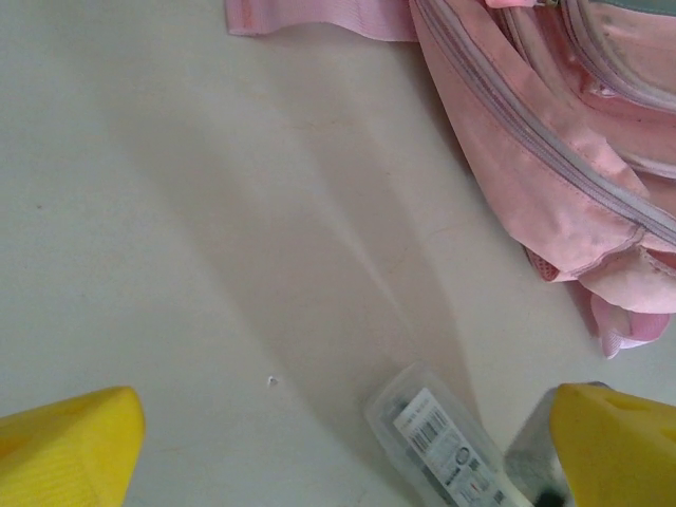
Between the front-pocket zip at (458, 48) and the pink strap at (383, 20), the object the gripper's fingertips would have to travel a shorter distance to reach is the front-pocket zip.
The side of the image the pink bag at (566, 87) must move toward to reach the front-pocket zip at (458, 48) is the left.
